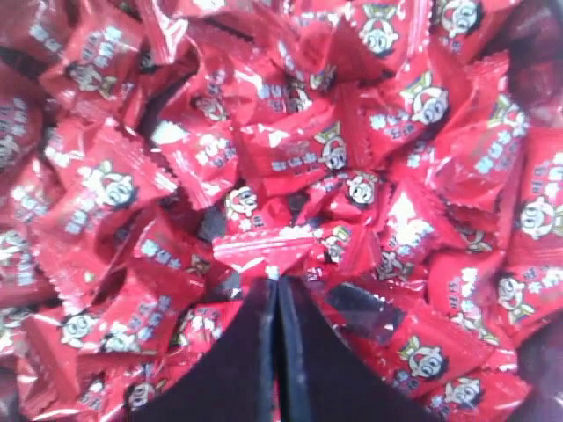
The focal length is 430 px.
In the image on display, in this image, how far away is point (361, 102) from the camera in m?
0.14

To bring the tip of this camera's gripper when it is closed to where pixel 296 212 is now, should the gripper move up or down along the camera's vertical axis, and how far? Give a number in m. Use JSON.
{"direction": "up", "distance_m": 0.025}

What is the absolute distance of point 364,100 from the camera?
13.8cm

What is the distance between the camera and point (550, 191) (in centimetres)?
12.8

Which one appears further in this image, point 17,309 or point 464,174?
point 17,309

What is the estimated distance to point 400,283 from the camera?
0.485ft

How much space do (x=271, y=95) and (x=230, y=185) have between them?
3.3 cm

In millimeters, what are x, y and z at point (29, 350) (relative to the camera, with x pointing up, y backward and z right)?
(-52, -143, -82)

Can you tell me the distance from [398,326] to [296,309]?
59 millimetres

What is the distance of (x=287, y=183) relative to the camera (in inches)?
5.57

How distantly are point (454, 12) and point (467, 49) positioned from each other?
0.50 inches

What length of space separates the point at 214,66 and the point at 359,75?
1.88 inches

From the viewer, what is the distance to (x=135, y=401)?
142 millimetres

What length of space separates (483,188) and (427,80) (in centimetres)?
3.6

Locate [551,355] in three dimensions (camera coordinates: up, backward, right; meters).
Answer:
(-0.050, -0.134, 0.083)

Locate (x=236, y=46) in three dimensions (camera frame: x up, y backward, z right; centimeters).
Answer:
(4.9, -14.5, -1.5)

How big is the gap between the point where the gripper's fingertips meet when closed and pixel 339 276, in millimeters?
23

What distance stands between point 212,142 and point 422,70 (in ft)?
0.23

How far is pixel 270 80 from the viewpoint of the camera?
14.0 centimetres

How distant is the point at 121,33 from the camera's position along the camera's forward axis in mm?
140

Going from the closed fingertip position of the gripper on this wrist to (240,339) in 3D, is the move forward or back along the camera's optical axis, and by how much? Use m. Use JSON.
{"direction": "back", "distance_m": 0.037}

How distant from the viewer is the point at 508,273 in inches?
5.50

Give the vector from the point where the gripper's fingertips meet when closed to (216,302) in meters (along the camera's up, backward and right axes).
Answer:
(-0.006, -0.028, -0.021)

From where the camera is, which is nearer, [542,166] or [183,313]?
[542,166]
